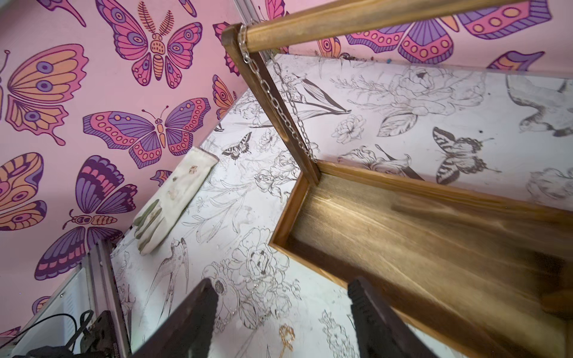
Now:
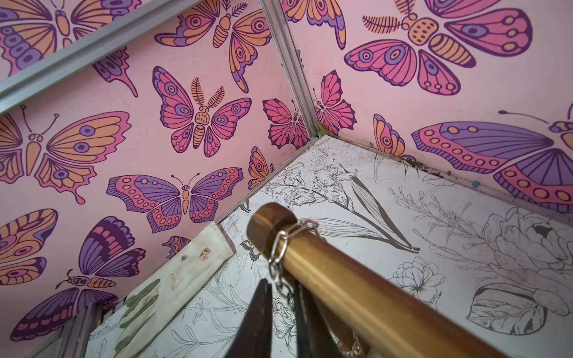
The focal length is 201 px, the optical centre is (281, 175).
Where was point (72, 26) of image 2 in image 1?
out of view
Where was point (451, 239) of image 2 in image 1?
[370, 98]
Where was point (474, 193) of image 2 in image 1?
[385, 65]
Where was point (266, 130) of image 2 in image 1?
[222, 57]
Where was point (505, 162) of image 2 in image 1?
[402, 35]
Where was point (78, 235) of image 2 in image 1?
[69, 176]
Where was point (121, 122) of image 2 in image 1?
[77, 56]
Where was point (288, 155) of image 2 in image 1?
hidden
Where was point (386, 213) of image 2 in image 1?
[329, 96]
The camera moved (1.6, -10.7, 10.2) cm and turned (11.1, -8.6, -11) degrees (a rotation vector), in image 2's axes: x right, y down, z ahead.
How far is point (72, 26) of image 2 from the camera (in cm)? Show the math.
Match in image 1: out of view, so can't triangulate
Depth ≈ 32.8 cm
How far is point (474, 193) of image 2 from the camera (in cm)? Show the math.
Match in image 1: (385, 65)
Lens distortion: small, but non-square pixels can throw off triangulation
Depth ≈ 30.2 cm
